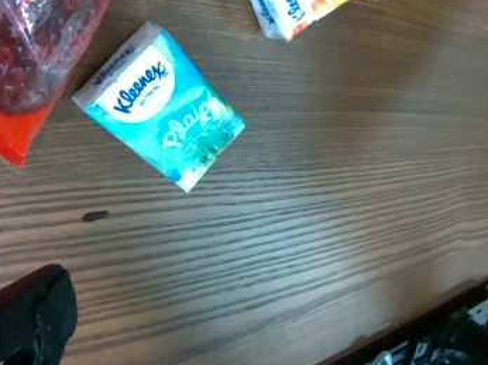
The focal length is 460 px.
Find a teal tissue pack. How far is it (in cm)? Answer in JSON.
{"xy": [148, 96], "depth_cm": 20.9}
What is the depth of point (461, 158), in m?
0.499
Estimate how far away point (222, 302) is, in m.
0.331
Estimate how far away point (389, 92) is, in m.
0.377
